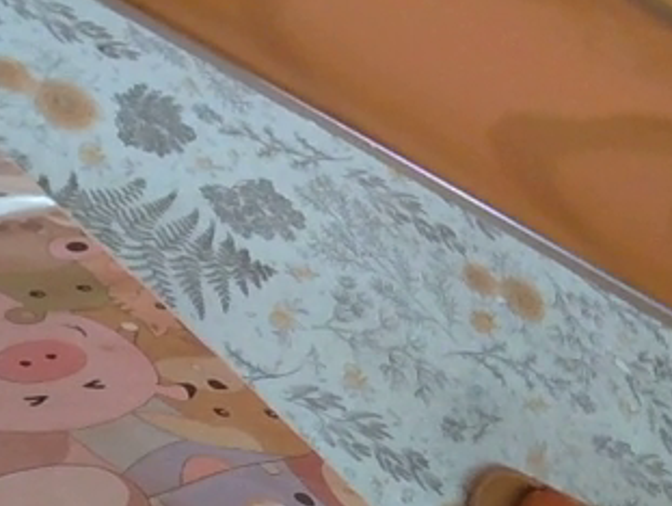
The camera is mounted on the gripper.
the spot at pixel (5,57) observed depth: 524 mm
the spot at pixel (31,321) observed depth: 241 mm
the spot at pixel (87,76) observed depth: 552 mm
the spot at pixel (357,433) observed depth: 494 mm
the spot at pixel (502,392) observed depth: 580 mm
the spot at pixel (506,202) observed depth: 728 mm
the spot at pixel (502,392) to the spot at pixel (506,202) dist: 201 mm
